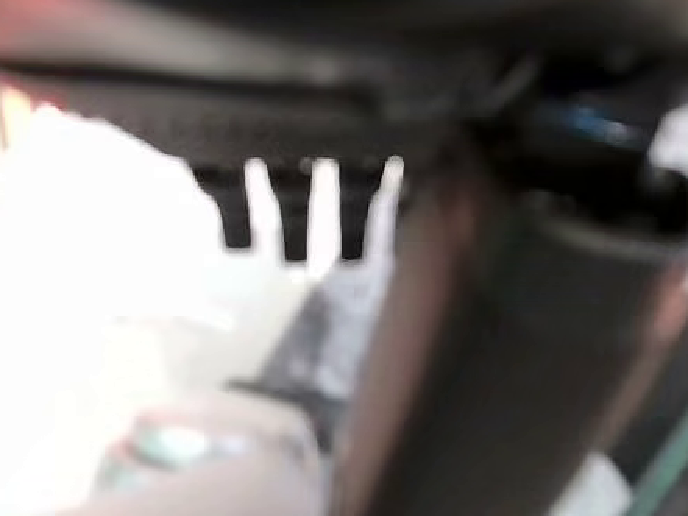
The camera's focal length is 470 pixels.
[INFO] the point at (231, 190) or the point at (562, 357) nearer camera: the point at (562, 357)
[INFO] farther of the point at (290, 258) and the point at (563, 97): the point at (290, 258)
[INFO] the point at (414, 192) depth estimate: 2.8 inches
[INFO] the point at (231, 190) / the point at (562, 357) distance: 3.7 inches
